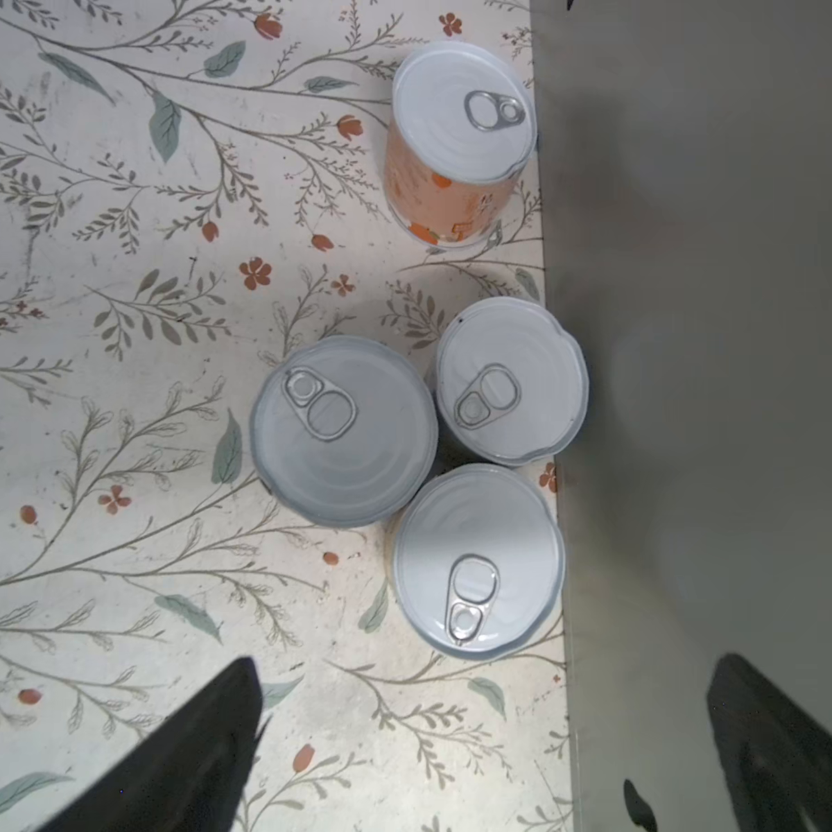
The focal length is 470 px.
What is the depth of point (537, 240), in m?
0.305
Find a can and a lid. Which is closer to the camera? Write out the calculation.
Can: pixel (464, 111), depth ≈ 23.7 cm
Lid: pixel (343, 426), depth ≈ 19.4 cm
Depths: 19.4 < 23.7
Answer: lid
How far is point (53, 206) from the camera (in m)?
0.234
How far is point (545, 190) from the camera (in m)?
0.301
